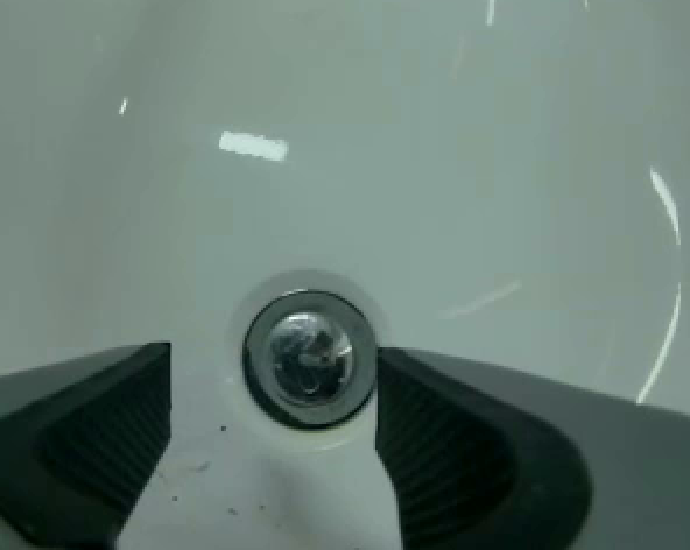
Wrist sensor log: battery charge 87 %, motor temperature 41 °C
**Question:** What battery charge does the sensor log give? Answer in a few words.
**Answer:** 87 %

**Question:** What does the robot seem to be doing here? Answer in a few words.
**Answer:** Reaching toward a basin's drain

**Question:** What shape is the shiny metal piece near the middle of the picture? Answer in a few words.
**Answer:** Round, like a disc

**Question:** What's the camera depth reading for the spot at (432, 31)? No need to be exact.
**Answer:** It's roughly 25 cm from the lens.

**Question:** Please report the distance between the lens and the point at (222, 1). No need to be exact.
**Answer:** Roughly 25 cm.

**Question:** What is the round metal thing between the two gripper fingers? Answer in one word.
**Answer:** Drain

